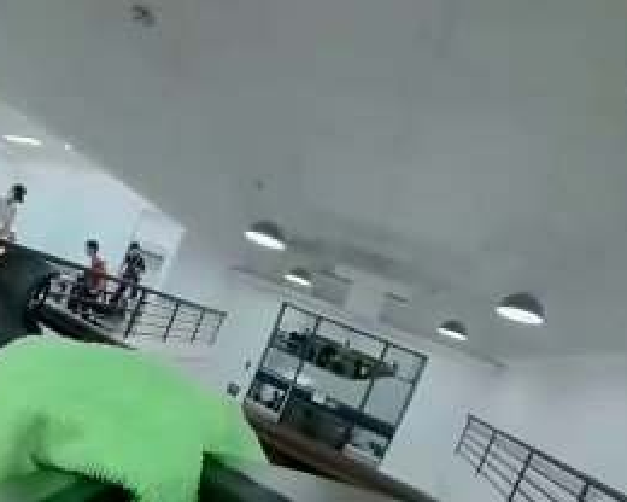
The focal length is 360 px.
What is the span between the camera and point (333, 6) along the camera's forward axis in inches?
98.01

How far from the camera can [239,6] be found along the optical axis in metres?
2.584

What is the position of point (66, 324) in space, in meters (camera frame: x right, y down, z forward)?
(-0.691, 0.211, 0.858)

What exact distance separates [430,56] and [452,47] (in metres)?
0.176

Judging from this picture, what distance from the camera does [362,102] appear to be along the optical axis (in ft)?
10.718

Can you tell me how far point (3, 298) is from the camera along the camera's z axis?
729 millimetres

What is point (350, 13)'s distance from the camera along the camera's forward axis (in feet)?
8.274

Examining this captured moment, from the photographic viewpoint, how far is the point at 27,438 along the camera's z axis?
0.225 ft

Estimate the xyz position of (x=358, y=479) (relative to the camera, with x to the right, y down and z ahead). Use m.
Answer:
(0.132, 0.508, 0.782)

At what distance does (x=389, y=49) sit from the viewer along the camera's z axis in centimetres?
272.7

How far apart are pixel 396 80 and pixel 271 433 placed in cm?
288.6

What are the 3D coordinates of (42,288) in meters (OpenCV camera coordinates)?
(-0.700, 0.093, 0.770)

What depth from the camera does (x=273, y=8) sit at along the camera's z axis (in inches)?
101.40

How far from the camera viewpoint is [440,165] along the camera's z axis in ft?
11.996
